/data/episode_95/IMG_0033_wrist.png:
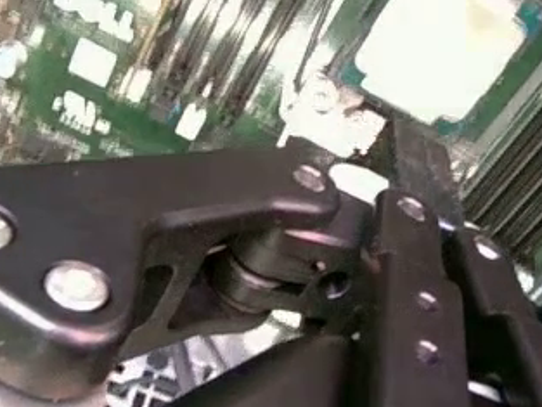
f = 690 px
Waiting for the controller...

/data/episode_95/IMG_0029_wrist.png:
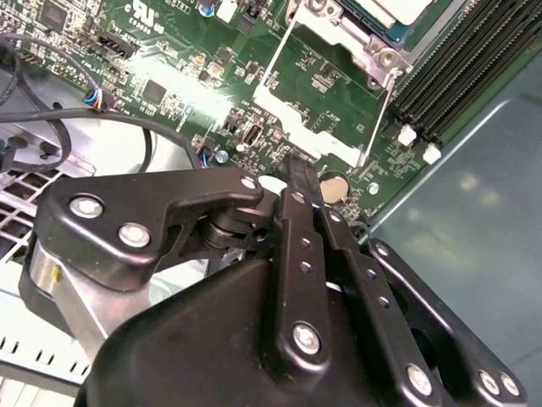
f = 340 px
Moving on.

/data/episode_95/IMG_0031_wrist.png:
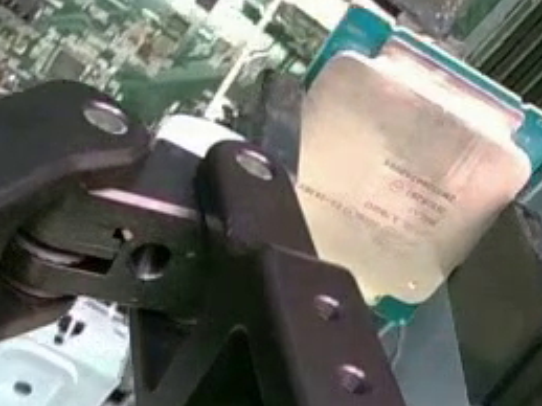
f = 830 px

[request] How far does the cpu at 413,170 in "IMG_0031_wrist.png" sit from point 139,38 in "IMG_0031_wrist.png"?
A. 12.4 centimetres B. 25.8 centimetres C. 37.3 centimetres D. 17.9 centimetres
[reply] D
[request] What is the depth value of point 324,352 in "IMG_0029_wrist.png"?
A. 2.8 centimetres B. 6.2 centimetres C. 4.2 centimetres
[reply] B
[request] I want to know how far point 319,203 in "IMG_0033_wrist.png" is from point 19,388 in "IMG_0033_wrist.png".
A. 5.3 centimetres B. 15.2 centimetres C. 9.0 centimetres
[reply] A
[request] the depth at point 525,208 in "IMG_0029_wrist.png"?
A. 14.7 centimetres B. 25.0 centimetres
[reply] A
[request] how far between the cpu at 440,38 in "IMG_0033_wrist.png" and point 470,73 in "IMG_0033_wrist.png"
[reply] 1.5 centimetres
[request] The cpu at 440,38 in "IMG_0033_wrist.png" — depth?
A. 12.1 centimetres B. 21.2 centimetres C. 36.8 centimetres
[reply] B
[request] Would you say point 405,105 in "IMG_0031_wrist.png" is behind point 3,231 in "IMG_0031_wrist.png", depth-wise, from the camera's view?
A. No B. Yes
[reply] B
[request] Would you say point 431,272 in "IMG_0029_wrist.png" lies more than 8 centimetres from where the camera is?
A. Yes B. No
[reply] A
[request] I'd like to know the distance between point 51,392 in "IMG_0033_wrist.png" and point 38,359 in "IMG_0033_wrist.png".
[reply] 0.5 centimetres
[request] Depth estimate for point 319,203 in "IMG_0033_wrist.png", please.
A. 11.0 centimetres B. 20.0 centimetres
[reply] A
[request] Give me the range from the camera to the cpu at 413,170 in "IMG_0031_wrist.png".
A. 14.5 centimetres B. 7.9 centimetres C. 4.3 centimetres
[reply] A
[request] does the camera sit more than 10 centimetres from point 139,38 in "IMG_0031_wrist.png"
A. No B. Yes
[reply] B
